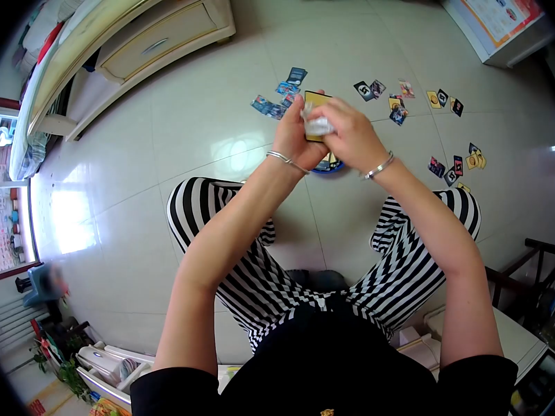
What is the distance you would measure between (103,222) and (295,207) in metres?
1.026

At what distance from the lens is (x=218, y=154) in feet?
2.551

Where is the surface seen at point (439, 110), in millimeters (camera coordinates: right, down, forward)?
(672, -418, 634)

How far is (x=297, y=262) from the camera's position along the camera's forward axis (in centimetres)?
75.0

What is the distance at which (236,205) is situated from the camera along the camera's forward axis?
28.6cm

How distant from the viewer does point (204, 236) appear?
0.929 feet

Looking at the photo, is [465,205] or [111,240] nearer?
[465,205]

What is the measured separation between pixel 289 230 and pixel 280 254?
0.092 metres

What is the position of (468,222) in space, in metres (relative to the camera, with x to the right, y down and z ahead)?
(0.315, 0.022, 0.246)

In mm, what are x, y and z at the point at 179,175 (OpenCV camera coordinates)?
(-408, -138, 817)

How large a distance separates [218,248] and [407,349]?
28.18 inches

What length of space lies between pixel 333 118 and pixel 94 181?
1.278 meters

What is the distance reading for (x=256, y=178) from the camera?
11.17 inches

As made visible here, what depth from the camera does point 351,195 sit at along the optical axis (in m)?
0.709

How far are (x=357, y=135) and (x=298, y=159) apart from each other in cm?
8.5

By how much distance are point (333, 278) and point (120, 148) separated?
111.1cm

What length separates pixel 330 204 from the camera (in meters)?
0.724

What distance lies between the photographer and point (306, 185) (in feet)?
2.370

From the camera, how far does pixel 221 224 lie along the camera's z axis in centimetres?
28.0
